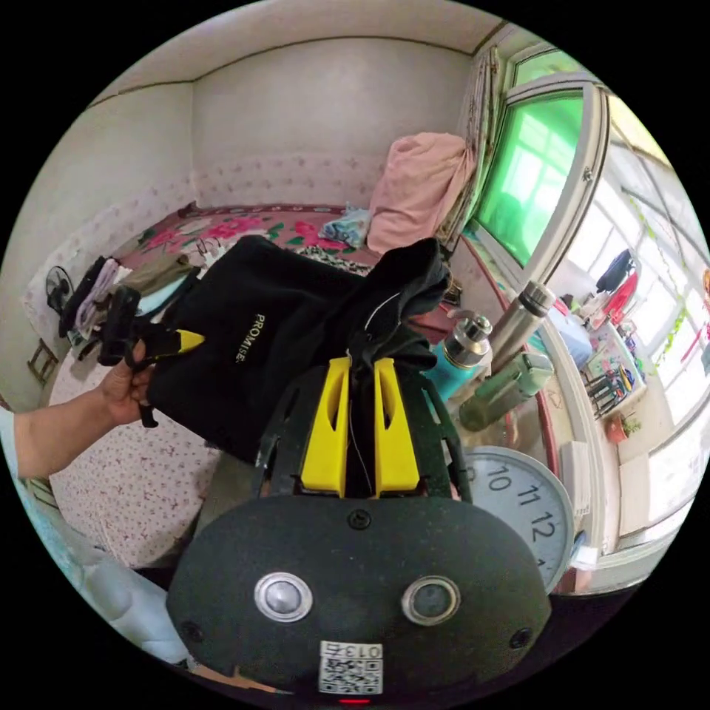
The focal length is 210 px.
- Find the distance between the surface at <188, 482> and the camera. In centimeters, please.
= 32.0
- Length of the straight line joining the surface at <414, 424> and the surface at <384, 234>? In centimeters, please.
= 135.3
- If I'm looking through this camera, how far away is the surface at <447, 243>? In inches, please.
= 43.7
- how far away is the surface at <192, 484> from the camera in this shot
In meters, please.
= 0.321
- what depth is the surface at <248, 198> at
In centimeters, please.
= 164.3
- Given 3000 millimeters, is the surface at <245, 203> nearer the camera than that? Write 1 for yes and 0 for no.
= 1
